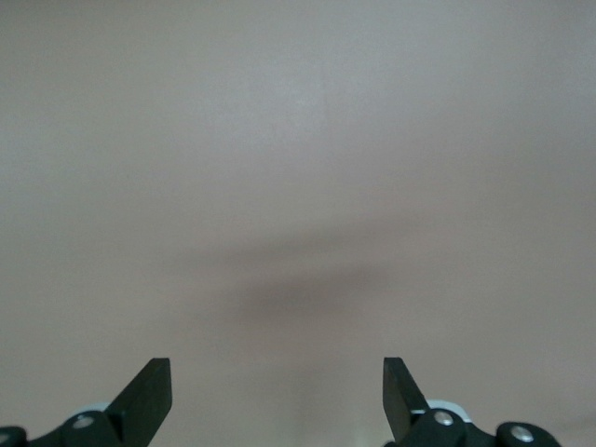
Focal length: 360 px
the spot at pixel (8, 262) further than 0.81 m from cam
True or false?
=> False
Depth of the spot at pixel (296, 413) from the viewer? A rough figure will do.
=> About 0.64 m
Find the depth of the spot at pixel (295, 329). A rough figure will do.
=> About 0.61 m
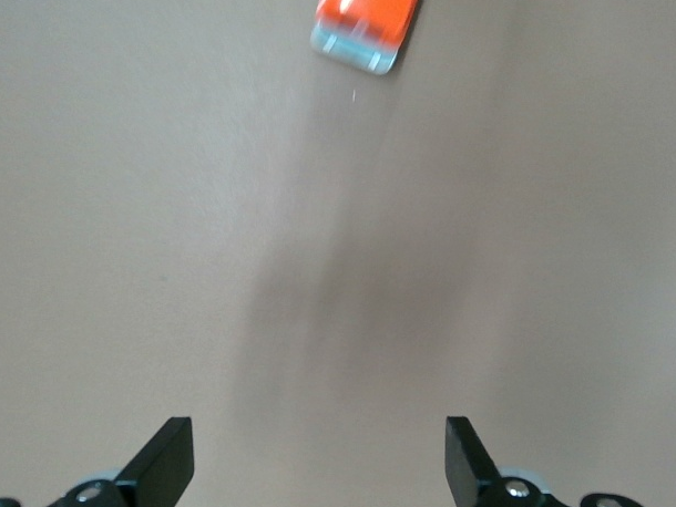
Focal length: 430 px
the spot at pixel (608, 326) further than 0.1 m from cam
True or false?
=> True
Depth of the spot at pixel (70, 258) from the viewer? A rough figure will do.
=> About 0.26 m
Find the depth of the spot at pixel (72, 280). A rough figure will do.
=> About 0.26 m
